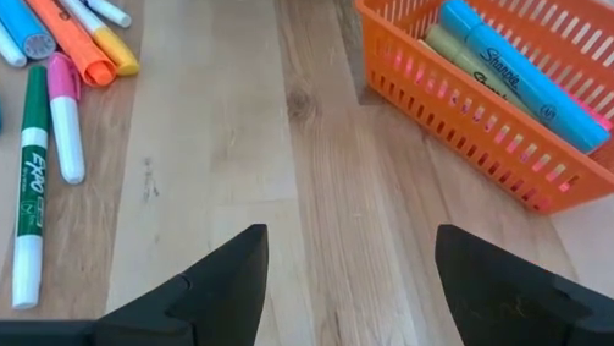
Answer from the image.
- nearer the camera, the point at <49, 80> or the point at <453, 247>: The point at <453, 247>
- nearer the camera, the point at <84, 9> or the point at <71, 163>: The point at <71, 163>
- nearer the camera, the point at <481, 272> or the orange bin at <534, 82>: The point at <481, 272>
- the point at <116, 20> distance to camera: 25.2 cm
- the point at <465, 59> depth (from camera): 23.7 cm
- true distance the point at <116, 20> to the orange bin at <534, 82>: 25.1 cm
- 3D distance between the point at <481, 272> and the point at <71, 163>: 19.1 cm
